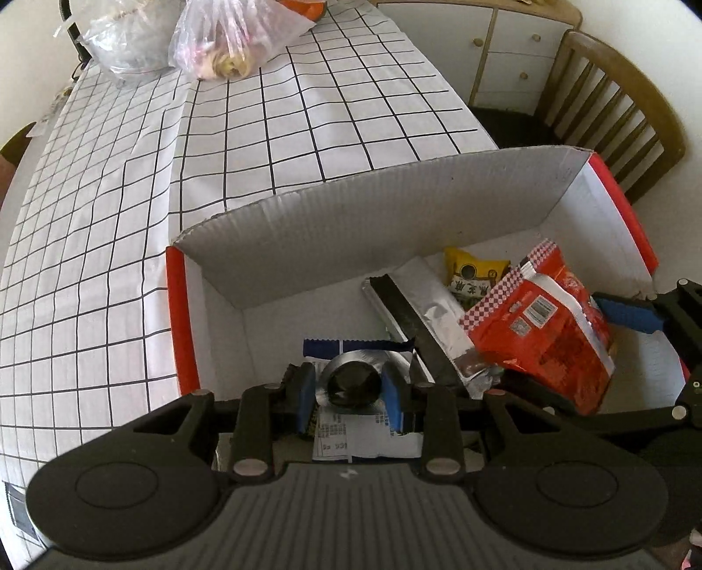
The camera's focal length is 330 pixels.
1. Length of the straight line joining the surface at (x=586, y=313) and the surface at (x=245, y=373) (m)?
about 0.220 m
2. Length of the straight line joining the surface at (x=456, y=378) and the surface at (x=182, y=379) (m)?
about 0.145 m
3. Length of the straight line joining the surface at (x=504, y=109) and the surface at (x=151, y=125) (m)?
about 0.880 m
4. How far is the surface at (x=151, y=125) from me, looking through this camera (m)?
about 0.339 m
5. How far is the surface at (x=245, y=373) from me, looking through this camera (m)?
about 0.208 m
